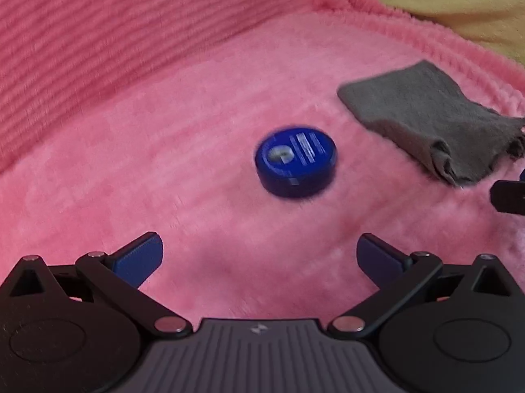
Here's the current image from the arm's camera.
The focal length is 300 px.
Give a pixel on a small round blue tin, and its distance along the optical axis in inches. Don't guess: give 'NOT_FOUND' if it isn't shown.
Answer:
x=296, y=160, 9.0 inches
